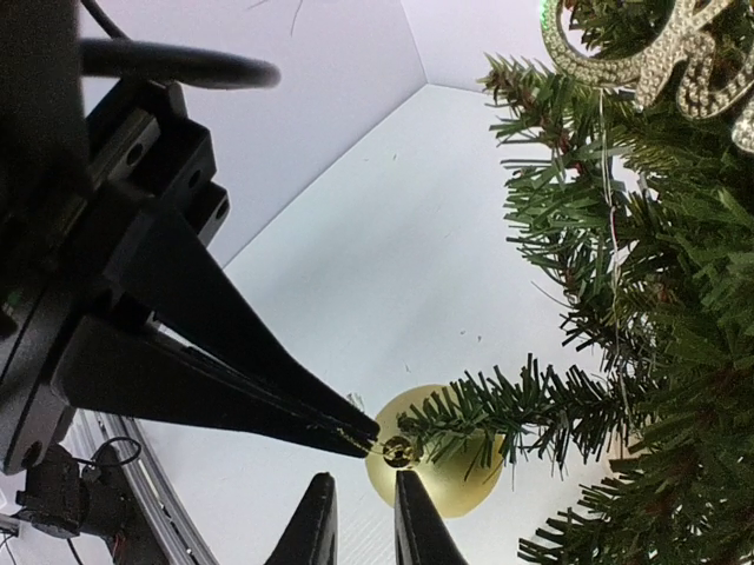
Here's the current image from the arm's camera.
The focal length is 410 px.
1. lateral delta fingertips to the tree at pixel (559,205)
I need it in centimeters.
5.0 cm right
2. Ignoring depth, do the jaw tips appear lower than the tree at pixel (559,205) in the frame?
Yes
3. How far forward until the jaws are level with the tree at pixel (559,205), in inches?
1.3 in
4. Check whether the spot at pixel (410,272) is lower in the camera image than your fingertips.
No
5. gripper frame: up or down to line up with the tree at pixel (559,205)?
Up
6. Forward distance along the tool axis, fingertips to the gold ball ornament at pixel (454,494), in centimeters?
1.0 cm
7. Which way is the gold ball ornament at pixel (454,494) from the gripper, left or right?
Right
